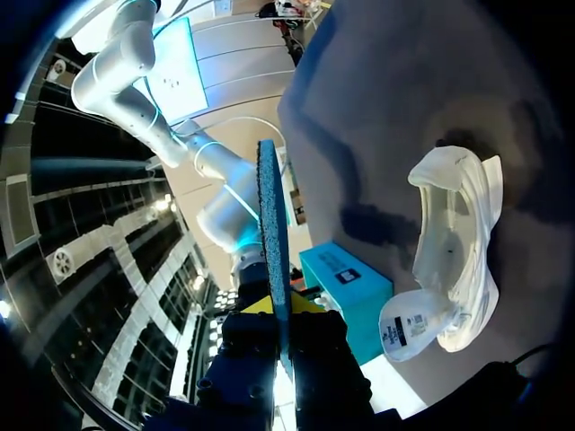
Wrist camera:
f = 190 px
**At what distance from the camera does the spot at (302, 165) appear (cm)? Answer in a sentence.**
It's 78.9 centimeters away.

**Compute the depth of the spot at (378, 284) in camera coordinates. Use cm. Answer in a sentence.**
That's 39.1 centimeters.

**Depth to the spot at (207, 297), please. Use cm. Tell me briefly.**
Roughly 691.4 centimeters.

**How far off is the spot at (214, 273) from whoever took this picture (cm)? Answer in a sentence.**
That's 250.2 centimeters.

**How far away does the spot at (188, 141) sit from the point where this was shot (cm)? Answer in a sentence.**
It's about 42.4 centimeters away.

**camera to the spot at (292, 110) distance pls
Use cm. Tell me briefly.**
66.6 centimeters.

**Determine the distance from the spot at (188, 141) to the spot at (214, 273). Use cm. Tell me briefly.**
241.6 centimeters or so.

